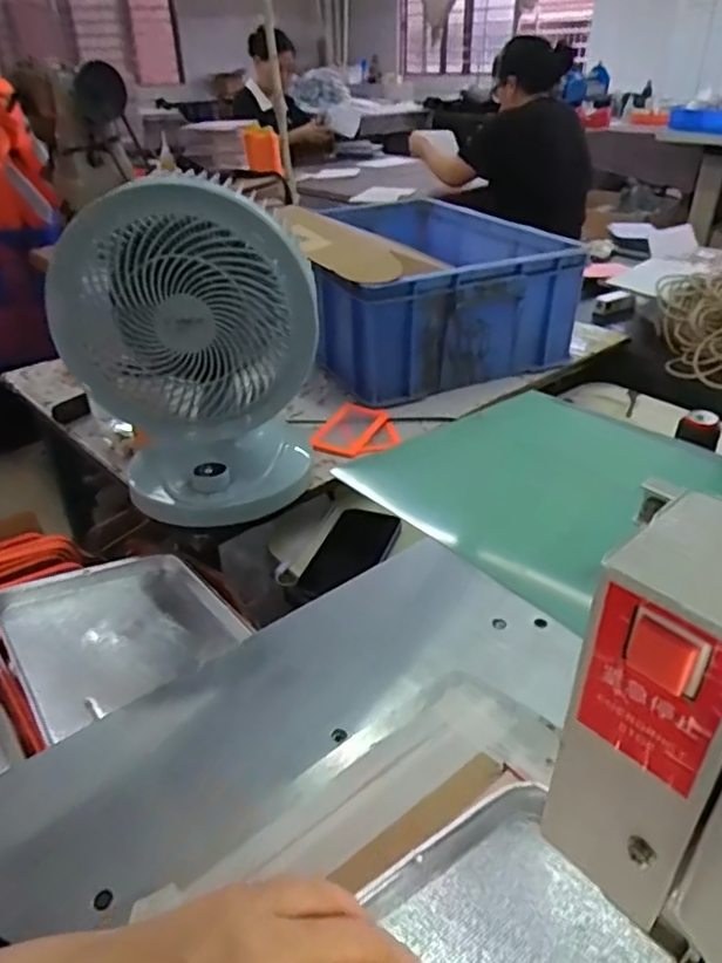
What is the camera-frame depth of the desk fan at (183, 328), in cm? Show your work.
Edges: (176, 172), (176, 527)
Actual size across the line of sight: about 34.0 cm
Size in pixels = 527 - 172 = 355 px
Focal length: about 680 px
Distance = focal length * actual size / size in pixels = 680 * 34.0 / 355 = 65.1 cm
